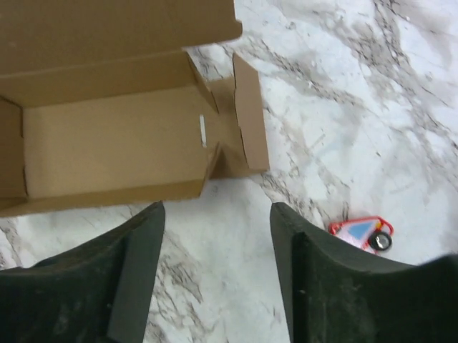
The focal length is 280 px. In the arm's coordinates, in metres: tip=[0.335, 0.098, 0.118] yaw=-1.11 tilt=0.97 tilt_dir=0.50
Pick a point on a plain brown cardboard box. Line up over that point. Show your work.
Plain brown cardboard box: at (104, 103)
Where the gripper would land: (227, 203)
Error right in the image ≈ -0.117 m
Error up in the image ≈ 0.094 m
Image right, in the arm's axes = (cos(yaw), sin(yaw)) = (cos(-1.11), sin(-1.11)) = (0.445, -0.896)
Image up, in the arm's axes = (-sin(yaw), cos(yaw)) = (0.896, 0.445)
Move = error right · image right + error up · image up = -0.117 · (0.445, -0.896) + 0.094 · (0.896, 0.445) = (0.032, 0.147) m
Goal = tip + move = (0.335, 0.098) + (0.032, 0.147) = (0.367, 0.245) m
Length of the move = √(0.032² + 0.147²) = 0.150 m
Already lined up (within 0.02 m)? 0.150 ≥ 0.02, so no
